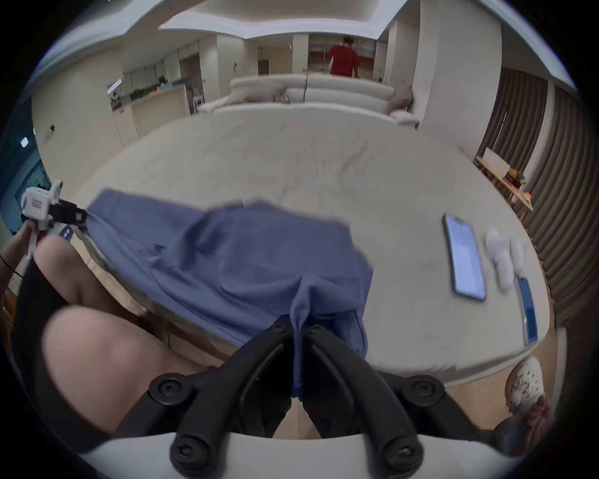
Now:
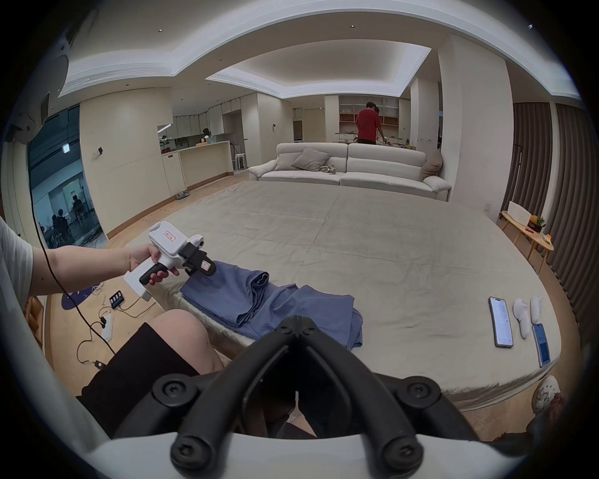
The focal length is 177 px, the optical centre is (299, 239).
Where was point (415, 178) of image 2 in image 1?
[380, 110]
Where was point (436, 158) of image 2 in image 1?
[406, 93]
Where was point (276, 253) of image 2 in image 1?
[164, 165]
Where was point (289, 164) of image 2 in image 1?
[242, 97]
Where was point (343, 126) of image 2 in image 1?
[313, 64]
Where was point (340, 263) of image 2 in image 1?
[218, 160]
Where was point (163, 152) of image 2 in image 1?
[114, 109]
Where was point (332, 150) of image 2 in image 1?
[289, 81]
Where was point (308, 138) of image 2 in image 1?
[274, 77]
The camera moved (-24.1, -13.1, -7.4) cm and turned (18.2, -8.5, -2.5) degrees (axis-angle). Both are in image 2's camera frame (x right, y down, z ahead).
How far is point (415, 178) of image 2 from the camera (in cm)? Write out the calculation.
Same point in image 1: (380, 110)
Lens distortion: too large to triangulate
Depth ≈ 197.8 cm
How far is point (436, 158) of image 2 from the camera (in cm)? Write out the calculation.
Same point in image 1: (406, 93)
Lens distortion: too large to triangulate
Depth ≈ 164.7 cm
